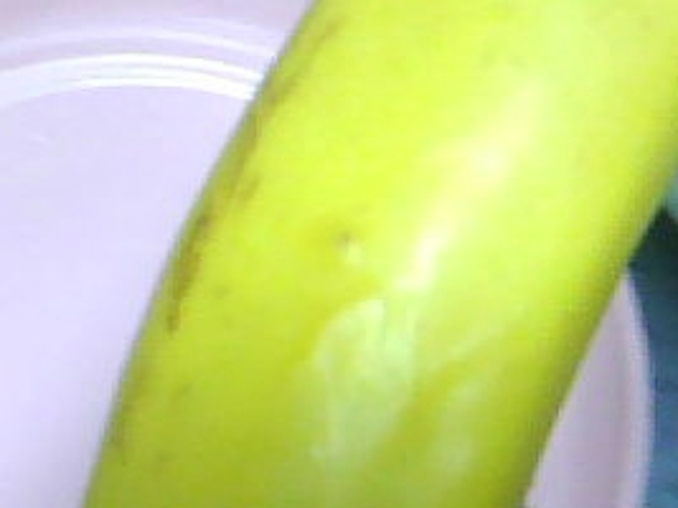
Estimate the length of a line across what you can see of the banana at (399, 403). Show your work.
True size ≈ 3.5 cm
Endpoints: (150, 313), (536, 453)
Apparent size = √((536 − 150)² + (453 − 313)²) = 411 px
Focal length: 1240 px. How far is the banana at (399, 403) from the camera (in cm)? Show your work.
Distance from the camera = focal length × true size ÷ apparent size = 1240 × 3.5 ÷ 411 = 10.6 cm
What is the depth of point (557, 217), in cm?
10.0
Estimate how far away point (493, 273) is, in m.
0.098
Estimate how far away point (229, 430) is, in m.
0.097
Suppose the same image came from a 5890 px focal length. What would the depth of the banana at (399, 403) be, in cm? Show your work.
Distance from the camera = focal length × true size ÷ apparent size = 5890 × 3.5 ÷ 411 = 50.2 cm
